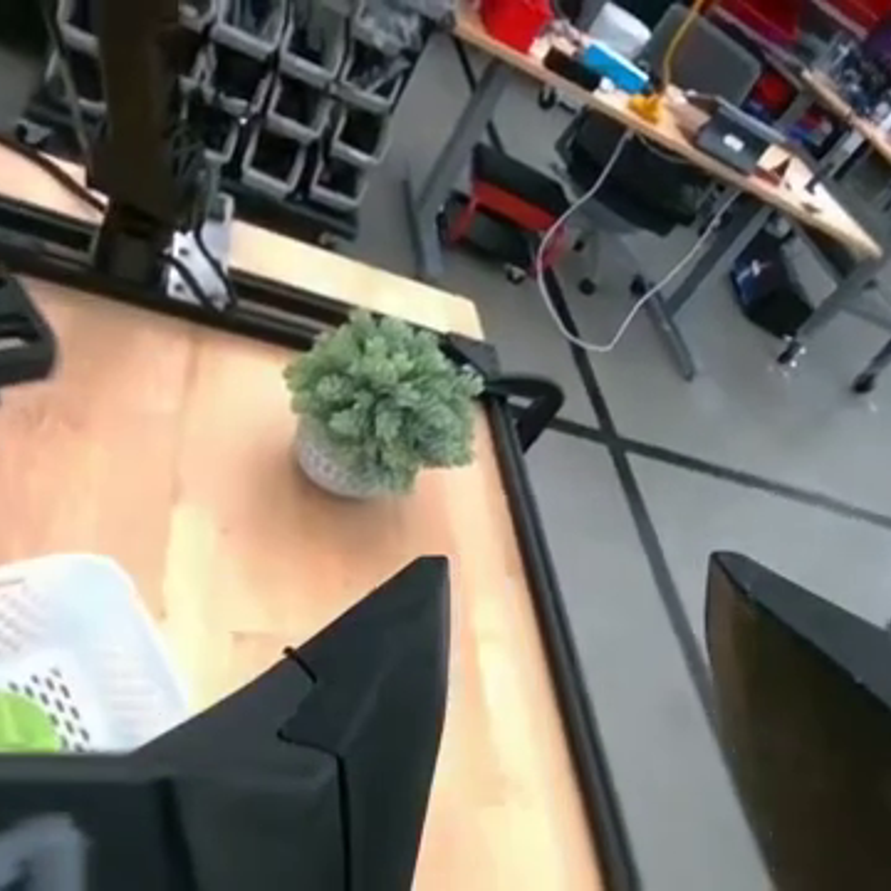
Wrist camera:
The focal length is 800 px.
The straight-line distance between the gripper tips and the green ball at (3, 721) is 15.5 in.
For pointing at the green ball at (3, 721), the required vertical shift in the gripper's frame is down.
